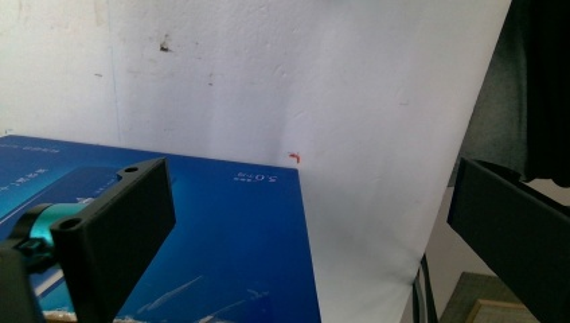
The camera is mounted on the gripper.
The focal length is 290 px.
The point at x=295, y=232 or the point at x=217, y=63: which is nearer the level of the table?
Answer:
the point at x=217, y=63
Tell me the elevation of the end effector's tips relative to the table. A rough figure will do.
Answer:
approx. 138 mm
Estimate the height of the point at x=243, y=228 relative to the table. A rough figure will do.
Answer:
approx. 98 mm
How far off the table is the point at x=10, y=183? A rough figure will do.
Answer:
approx. 79 mm
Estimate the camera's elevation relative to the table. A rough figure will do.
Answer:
approx. 242 mm
